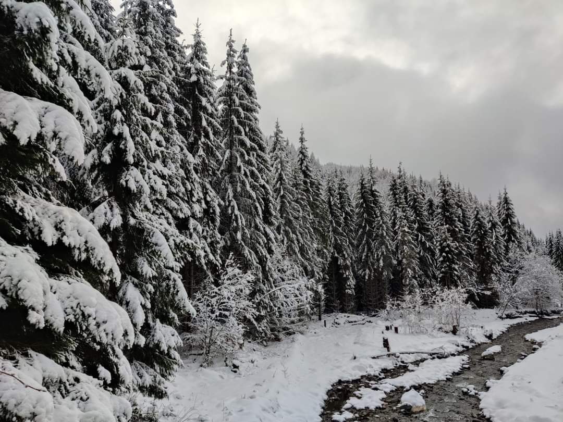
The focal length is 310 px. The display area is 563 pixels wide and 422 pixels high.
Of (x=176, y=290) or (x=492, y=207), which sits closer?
(x=176, y=290)

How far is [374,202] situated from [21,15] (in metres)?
41.4

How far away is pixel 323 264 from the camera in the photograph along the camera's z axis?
35219 mm

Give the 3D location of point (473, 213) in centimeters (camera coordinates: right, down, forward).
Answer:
(2891, 43, 4712)

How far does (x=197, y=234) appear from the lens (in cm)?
1530

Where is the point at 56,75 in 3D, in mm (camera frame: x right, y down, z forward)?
(-3063, -1838, 4254)

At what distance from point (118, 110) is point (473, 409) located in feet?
45.9

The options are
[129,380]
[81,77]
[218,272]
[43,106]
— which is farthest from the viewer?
[218,272]

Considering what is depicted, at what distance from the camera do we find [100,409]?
10.3ft

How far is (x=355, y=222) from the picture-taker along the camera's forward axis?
4275 cm

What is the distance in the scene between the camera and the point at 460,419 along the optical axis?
9695 mm

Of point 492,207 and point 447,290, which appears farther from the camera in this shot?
point 492,207

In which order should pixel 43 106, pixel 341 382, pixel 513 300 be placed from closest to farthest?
pixel 43 106
pixel 341 382
pixel 513 300

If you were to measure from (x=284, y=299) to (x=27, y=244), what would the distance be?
17.5 meters

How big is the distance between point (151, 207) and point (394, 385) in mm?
11880

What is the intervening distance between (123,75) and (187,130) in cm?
1013

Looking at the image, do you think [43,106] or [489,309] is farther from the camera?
[489,309]

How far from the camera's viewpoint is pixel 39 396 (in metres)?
2.47

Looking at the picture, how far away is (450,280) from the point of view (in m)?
38.9

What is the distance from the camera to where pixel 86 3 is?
4988mm

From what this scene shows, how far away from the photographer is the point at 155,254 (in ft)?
27.0

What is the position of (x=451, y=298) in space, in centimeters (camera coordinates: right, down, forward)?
(1360, 704, 2509)

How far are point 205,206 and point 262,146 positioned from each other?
7699 mm
